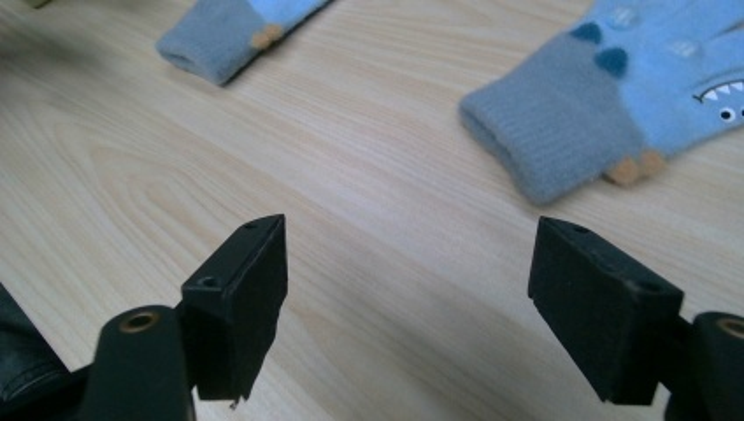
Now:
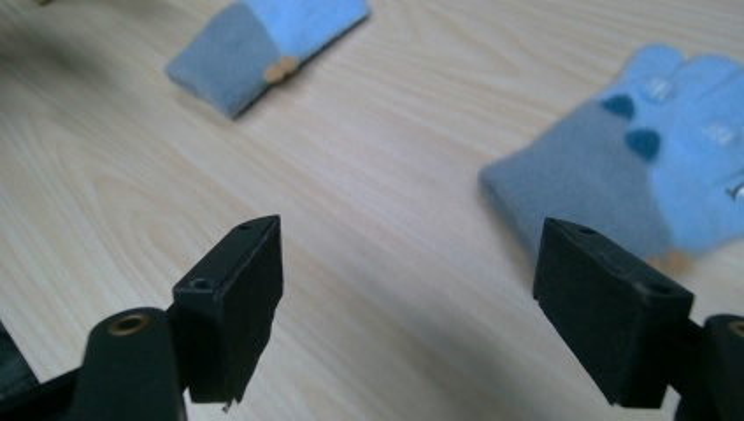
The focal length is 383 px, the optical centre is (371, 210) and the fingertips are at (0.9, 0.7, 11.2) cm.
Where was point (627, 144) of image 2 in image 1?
[596, 64]
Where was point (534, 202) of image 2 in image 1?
[511, 118]
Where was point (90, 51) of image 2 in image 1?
[83, 43]
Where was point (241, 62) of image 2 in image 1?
[228, 32]
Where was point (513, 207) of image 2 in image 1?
[492, 126]
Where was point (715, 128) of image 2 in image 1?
[678, 44]
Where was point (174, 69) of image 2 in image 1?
[164, 42]
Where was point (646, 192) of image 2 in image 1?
[618, 103]
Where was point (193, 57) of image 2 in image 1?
[182, 31]
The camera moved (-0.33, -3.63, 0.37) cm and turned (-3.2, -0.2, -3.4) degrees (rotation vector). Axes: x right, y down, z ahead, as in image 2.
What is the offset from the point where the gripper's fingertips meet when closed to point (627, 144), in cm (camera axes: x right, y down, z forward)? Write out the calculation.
In image 1: (596, 64)
Lens distortion: small
With the camera's turn undone = (596, 64) rotated by (3.2, 0.2, 3.4) degrees = (612, 53)
Parallax in y = 53 − 144 = -91 px
Pixels from centre = 53 − 210 = -157 px
Depth = (focal length × move down − pixels from centre × move ahead) ÷ parallax = (383 × (-3.63) − (-157) × 0.37) ÷ (-91) = (-1390.29 − (-58.09)) ÷ (-91) = -1332.2 ÷ (-91) = 14.6 cm
Right of the camera = (x − centre x) × depth ÷ focal length = (627 − 371) × 14.6 ÷ 383 = 9.8 cm
Down from the camera = (y − centre y) × depth ÷ focal length = (144 − 210) × 14.6 ÷ 383 = -2.5 cm
From the fingertips = (right, down, depth) − fingertips = (9.8, -2.5, 14.6) − (0.9, 0.7, 11.2) = (8.9, -3.2, 3.4) cm
If I closed now, would that point be between the fingertips? no
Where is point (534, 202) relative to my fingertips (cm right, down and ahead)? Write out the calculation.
In image 1: (511, 118)
Lens distortion: small
With the camera's turn undone = (511, 118) rotated by (3.2, 0.2, 3.4) degrees = (521, 104)
Parallax in y = 104 − 202 = -98 px
Pixels from centre = 104 − 210 = -106 px
Depth = (focal length × move down − pixels from centre × move ahead) ÷ parallax = (383 × (-3.63) − (-106) × 0.37) ÷ (-98) = (-1390.29 − (-39.22)) ÷ (-98) = -1351.07 ÷ (-98) = 13.8 cm
Right of the camera = (x − centre x) × depth ÷ focal length = (534 − 371) × 13.8 ÷ 383 = 5.9 cm
Down from the camera = (y − centre y) × depth ÷ focal length = (202 − 210) × 13.8 ÷ 383 = -0.3 cm
From the fingertips = (right, down, depth) − fingertips = (5.9, -0.3, 13.8) − (0.9, 0.7, 11.2) = (5.0, -1.0, 2.6) cm
If I closed now, would that point be between the fingertips? no
